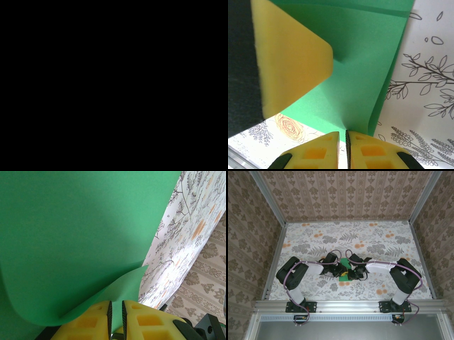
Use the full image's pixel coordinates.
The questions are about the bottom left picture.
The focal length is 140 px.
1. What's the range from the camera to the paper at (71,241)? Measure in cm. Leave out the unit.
5
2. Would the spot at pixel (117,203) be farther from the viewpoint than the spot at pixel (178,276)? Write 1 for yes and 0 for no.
0
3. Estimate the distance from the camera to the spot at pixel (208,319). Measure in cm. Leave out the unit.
13
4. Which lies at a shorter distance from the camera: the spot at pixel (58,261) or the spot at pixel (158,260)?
spot at pixel (58,261)
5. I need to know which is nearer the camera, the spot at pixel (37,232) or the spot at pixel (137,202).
spot at pixel (37,232)
